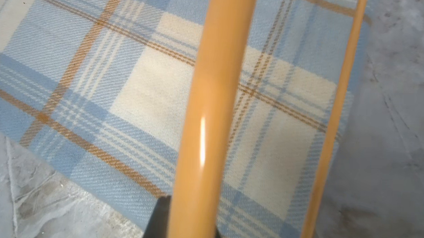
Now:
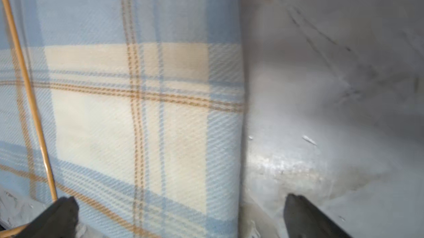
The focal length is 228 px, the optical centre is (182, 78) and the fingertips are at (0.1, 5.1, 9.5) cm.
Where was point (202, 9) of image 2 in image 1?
[342, 62]
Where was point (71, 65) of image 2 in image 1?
[189, 39]
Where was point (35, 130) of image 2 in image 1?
[90, 72]
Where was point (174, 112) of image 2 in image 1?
[283, 120]
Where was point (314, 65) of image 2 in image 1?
[392, 136]
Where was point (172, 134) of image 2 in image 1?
[274, 136]
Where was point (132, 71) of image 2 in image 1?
[255, 73]
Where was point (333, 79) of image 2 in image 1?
[402, 150]
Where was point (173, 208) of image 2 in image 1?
[247, 205]
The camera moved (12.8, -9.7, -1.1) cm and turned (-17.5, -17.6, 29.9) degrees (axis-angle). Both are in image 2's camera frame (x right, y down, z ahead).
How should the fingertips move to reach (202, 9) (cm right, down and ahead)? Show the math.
In image 1: (342, 62)
Lens distortion: small
Corrected for the turn = (342, 62) rotated by (17.5, 17.6, -29.9) degrees = (448, -179)
Parallax in x = 448 - 202 = 246 px
Pixels from centre = 448 - 182 = 266 px
Depth = (focal length × move right - pixels from centre × move ahead) / parallax = (228 × 12.8 - 266 × (-1.1)) / 246 = (2918.4 - (-292.6)) / 246 = 3211 / 246 = 13.1 cm
Right of the camera ≈ 1.1 cm
Down from the camera ≈ -3.7 cm
From the fingertips = (right, down, depth) - fingertips = (1.1, -3.7, 13.1) - (0.1, 5.1, 9.5) = (1.0, -8.8, 3.6) cm
Between the fingers? no
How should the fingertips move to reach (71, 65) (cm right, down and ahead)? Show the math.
In image 1: (189, 39)
Lens distortion: small
Corrected for the turn = (189, 39) rotated by (17.5, 17.6, -29.9) degrees = (220, -58)
Parallax in x = 220 - 71 = 149 px
Pixels from centre = 220 - 182 = 38 px
Depth = (focal length × move right - pixels from centre × move ahead) / parallax = (228 × 12.8 - 38 × (-1.1)) / 149 = (2918.4 - (-41.8)) / 149 = 2960.2 / 149 = 19.9 cm
Right of the camera = (x - centre x) × depth / focal length = (71 - 182) × 19.9 / 228 = -9.7 cm
Down from the camera = (y - centre y) × depth / focal length = (65 - 78) × 19.9 / 228 = -1.1 cm
From the fingertips = (right, down, depth) - fingertips = (-9.7, -1.1, 19.9) - (0.1, 5.1, 9.5) = (-9.8, -6.2, 10.4) cm
Between the fingers? no
